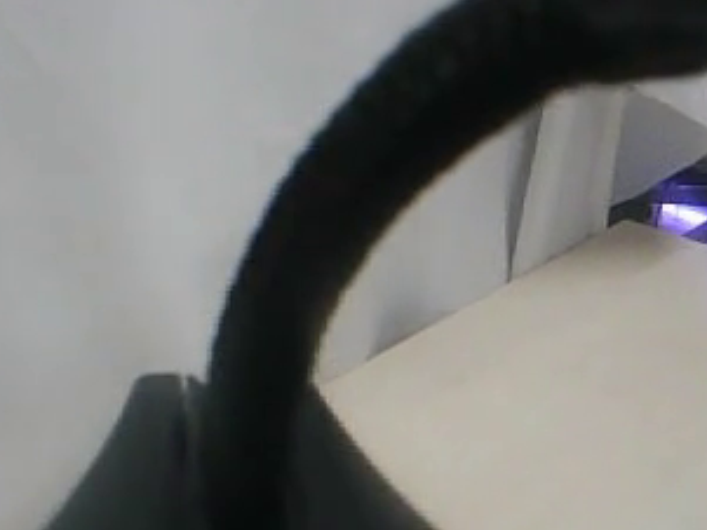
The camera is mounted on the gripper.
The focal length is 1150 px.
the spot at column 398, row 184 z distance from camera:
7 cm
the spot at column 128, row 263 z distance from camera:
60 cm
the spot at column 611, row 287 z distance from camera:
96 cm
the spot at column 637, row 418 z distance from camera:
77 cm
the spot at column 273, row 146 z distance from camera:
66 cm
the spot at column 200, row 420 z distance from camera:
10 cm
